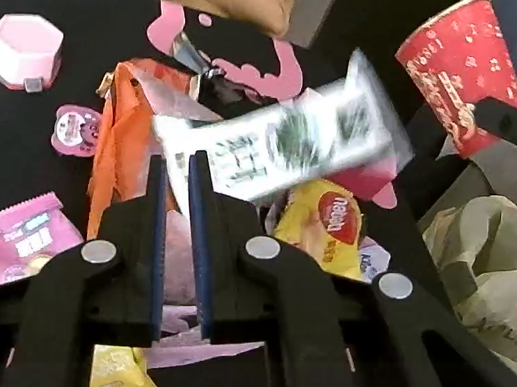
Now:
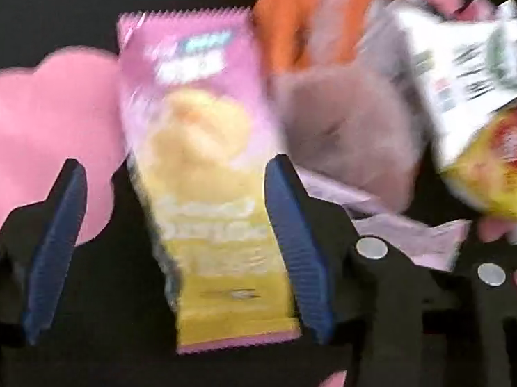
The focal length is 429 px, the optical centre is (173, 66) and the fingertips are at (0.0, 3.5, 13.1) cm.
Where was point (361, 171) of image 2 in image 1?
[185, 292]
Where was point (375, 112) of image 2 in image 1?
[183, 246]
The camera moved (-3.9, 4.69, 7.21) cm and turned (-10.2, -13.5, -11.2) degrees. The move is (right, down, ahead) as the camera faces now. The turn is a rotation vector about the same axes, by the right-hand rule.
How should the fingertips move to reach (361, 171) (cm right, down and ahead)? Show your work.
Match in image 1: (185, 292)
Lens distortion: too large to triangulate
Depth by eye ≈ 16.3 cm
Right of the camera ≈ 7.9 cm
Down from the camera ≈ 4.4 cm
Offset = (right, down, depth) - fingertips = (7.9, 4.4, 16.3) - (0.0, 3.5, 13.1) = (7.9, 0.9, 3.2) cm
Would closing now pinch that exact spot? no
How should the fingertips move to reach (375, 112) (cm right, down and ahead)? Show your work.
Match in image 1: (183, 246)
Lens distortion: too large to triangulate
Depth by eye ≈ 16.5 cm
Right of the camera ≈ 8.5 cm
Down from the camera ≈ 1.9 cm
Offset = (right, down, depth) - fingertips = (8.5, 1.9, 16.5) - (0.0, 3.5, 13.1) = (8.5, -1.6, 3.4) cm
Would closing now pinch that exact spot? no
